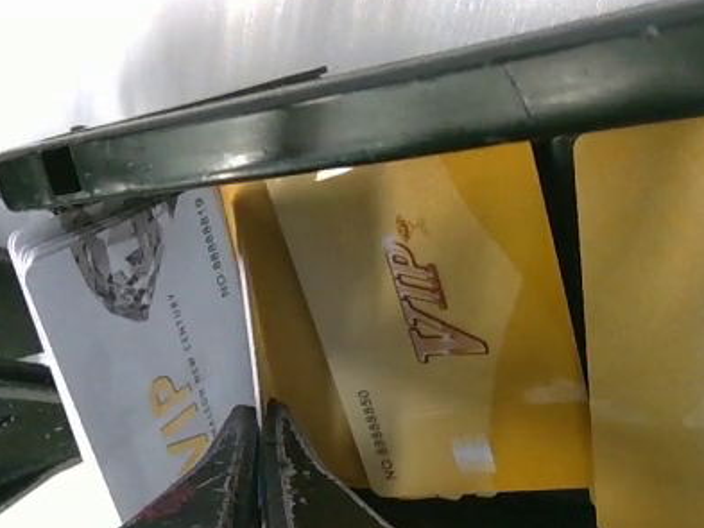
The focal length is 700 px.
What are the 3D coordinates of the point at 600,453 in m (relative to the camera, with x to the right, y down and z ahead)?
(0.050, 0.039, 0.144)

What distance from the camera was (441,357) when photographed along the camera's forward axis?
0.154 metres

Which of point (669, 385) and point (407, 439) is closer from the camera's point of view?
point (669, 385)

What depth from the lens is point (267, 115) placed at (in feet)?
0.277

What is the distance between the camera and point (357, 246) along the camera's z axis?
15.0 centimetres

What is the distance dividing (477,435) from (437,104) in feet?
0.328

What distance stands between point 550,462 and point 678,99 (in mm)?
105

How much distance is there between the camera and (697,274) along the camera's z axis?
12.6cm

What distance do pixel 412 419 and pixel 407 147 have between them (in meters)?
0.095

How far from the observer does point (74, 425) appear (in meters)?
0.139

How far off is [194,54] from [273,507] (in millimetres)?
126

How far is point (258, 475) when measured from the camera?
10.7 centimetres

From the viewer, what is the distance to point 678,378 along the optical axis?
13.3 cm

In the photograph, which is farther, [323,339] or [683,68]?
[323,339]

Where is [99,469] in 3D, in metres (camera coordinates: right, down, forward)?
(-0.053, 0.043, 0.140)

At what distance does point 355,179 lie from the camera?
0.144 metres

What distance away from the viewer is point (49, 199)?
10.3 centimetres

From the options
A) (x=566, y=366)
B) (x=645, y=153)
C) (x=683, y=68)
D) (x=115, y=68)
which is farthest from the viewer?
(x=115, y=68)

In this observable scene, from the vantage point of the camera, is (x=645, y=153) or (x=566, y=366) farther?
(x=566, y=366)

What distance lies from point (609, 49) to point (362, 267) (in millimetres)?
88

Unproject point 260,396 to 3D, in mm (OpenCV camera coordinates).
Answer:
(-21, 31, 159)

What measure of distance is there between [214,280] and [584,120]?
0.103 metres

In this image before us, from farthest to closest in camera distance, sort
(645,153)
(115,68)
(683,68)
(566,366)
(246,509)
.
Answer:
1. (115,68)
2. (566,366)
3. (645,153)
4. (246,509)
5. (683,68)
